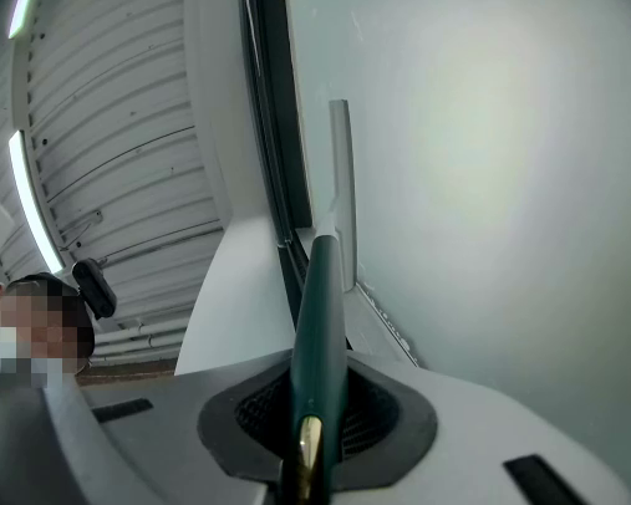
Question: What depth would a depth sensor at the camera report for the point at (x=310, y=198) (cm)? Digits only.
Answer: 47.6

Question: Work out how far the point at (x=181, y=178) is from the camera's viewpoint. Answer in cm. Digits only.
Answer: 118.7

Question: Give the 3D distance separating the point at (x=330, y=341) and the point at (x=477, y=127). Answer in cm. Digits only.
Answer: 13.5

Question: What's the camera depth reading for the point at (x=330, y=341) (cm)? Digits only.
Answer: 9.0

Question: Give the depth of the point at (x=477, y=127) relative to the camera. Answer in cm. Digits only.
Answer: 6.7

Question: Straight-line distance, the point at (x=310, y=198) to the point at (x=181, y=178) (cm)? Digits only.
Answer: 127.5

